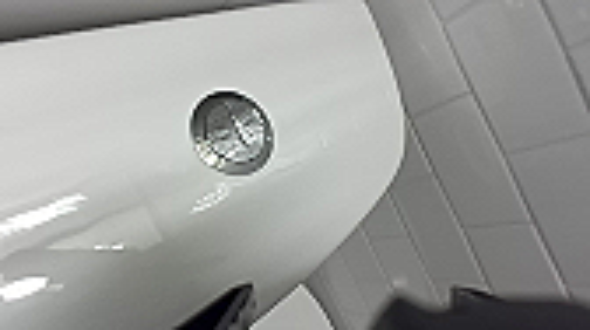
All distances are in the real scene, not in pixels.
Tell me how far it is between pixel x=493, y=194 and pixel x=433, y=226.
9.2 centimeters
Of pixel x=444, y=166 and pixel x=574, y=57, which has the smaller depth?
pixel x=574, y=57
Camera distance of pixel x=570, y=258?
32.7 centimeters
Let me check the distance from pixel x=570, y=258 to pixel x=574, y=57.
20.5 centimeters
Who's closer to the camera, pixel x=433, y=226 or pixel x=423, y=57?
pixel x=423, y=57
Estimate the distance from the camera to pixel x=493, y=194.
34.9 centimeters
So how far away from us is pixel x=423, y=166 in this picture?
39.1 centimeters
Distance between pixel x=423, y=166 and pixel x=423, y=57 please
13.0 centimeters
